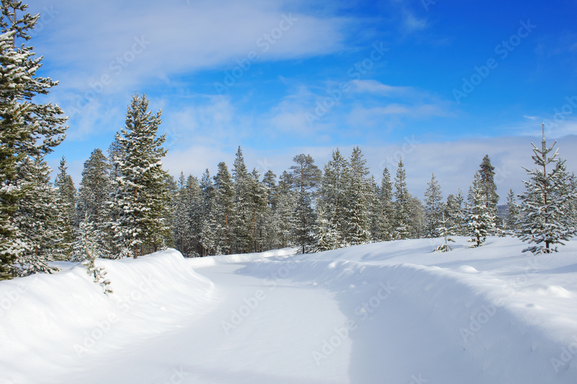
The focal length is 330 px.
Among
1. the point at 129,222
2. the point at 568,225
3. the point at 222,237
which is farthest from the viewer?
the point at 222,237

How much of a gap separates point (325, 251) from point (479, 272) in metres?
21.7

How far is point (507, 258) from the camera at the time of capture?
11651 mm

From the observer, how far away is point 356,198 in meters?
35.9

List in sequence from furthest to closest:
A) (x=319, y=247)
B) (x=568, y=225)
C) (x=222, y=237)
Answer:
(x=222, y=237) > (x=319, y=247) > (x=568, y=225)

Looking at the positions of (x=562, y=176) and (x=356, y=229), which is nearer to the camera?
(x=562, y=176)

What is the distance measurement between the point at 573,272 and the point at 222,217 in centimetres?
4610

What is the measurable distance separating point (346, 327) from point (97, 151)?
4294 centimetres

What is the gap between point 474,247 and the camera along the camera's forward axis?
687 inches

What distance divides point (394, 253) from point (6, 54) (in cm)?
2189

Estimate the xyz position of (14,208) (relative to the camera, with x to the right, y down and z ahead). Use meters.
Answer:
(-8.41, 0.51, 10.32)

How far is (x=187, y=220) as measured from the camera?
58093 mm

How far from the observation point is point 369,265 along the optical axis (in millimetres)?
14880

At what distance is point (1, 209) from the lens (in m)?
10.1

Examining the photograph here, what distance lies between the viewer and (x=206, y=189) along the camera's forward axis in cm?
5760

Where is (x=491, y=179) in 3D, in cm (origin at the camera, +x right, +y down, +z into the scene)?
(3415, -215, 5432)

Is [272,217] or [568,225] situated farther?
[272,217]

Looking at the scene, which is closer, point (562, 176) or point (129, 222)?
point (562, 176)

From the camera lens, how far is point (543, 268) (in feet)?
27.8

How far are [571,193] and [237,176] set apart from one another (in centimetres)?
4762

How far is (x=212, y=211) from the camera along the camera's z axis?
51.2 meters

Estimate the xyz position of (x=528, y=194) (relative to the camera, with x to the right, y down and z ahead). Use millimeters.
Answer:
(10690, 133, 14356)

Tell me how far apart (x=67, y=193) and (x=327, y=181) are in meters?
36.4
